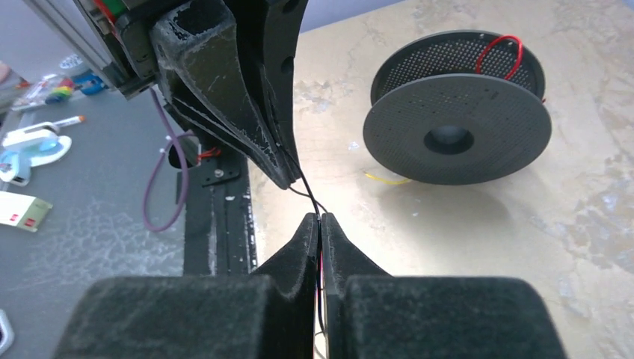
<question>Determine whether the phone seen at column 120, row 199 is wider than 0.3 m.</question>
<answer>not in frame</answer>
